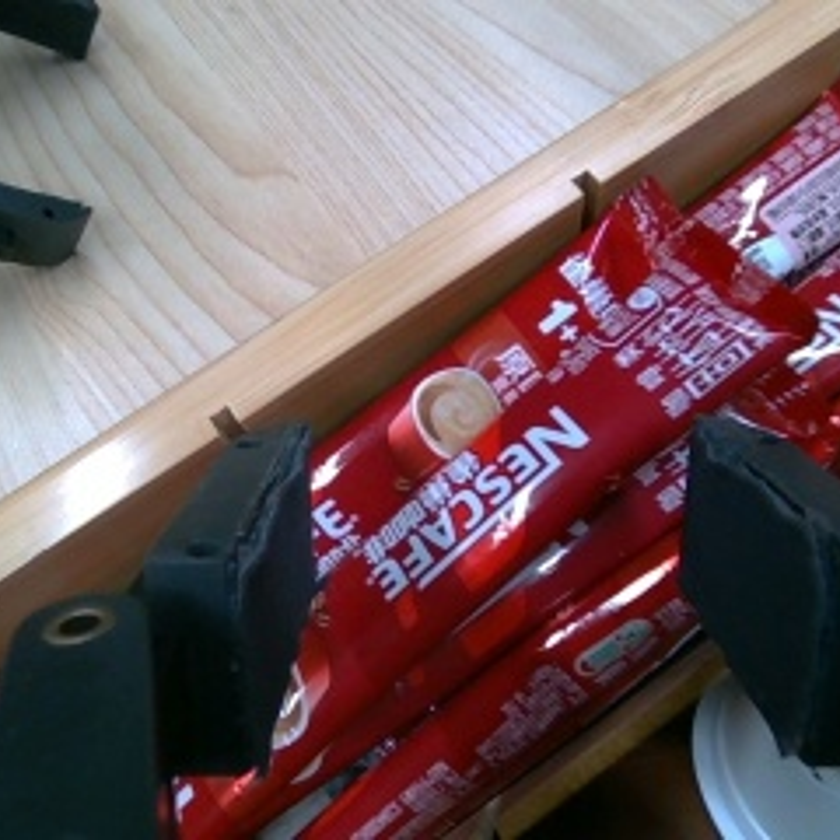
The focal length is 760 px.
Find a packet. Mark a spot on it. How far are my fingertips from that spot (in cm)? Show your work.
Where the fingertips would meet: at (496, 478), depth: about 11.2 cm
Packet: at (645, 323), depth: about 11.7 cm
Ahead = object depth - fingertip depth = 11.7 - 11.2 = 0.5 cm
Right of the fingertips: about 2.3 cm
Down from the fingertips: about -2.3 cm
Straight-line distance = sqrt(ahead^2 + right^2 + down^2) = sqrt(0.5^2 + 2.3^2 + (-2.3)^2) = 3.3 cm
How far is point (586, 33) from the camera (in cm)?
22.7
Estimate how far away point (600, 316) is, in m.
0.120
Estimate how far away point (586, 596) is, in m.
0.116
